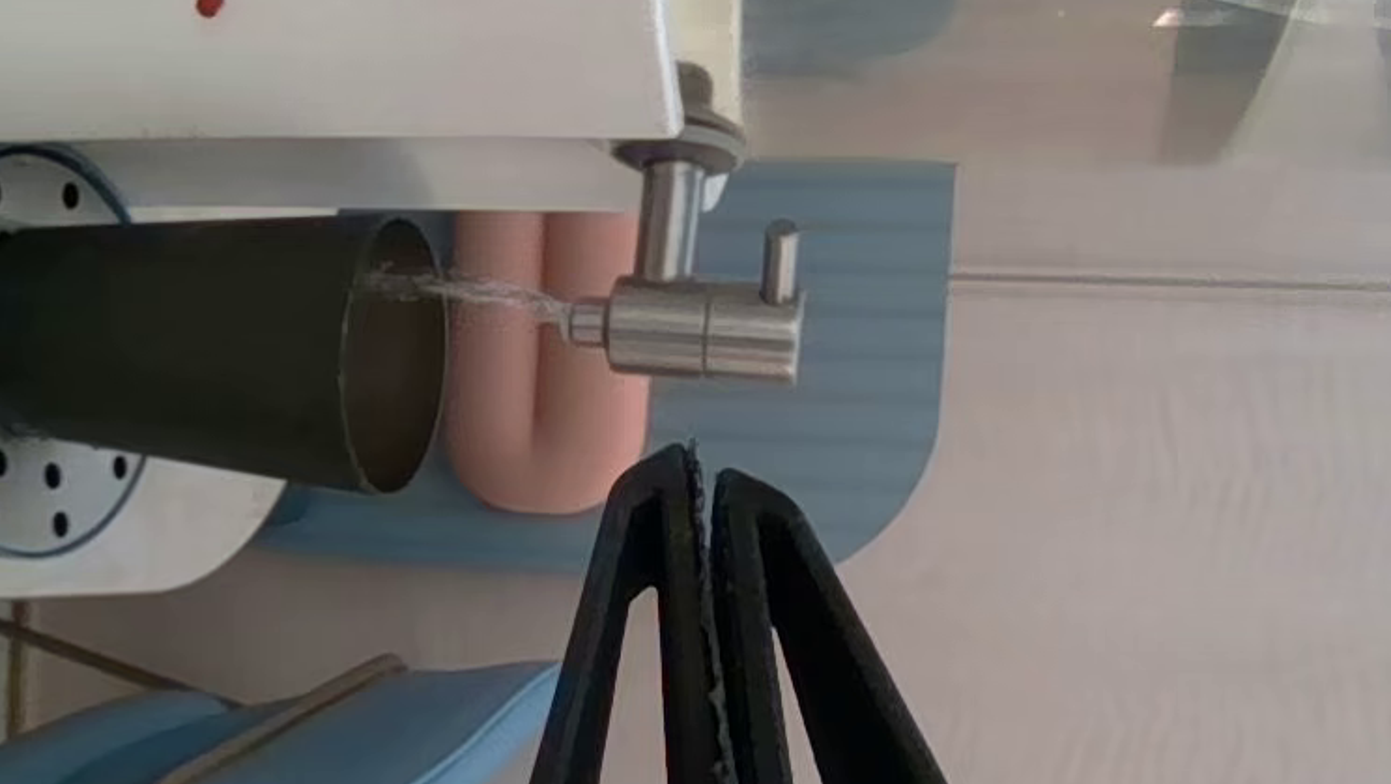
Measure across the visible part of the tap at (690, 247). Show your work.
True span ≈ 7.7 cm
Edge pixels: (679, 375), (706, 75)
Span in pixels = √((706 − 679)² + (375 − 75)²) = 301 px
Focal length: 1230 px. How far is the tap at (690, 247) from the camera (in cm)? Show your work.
Depth = focal length × true span ÷ span in pixels = 1230 × 7.7 ÷ 301 = 31.5 cm
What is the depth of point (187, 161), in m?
0.382
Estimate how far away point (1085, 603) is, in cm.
127.5
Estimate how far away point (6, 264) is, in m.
0.346
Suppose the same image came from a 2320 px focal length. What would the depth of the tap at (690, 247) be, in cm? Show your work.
Depth = focal length × true span ÷ span in pixels = 2320 × 7.7 ÷ 301 = 59.3 cm
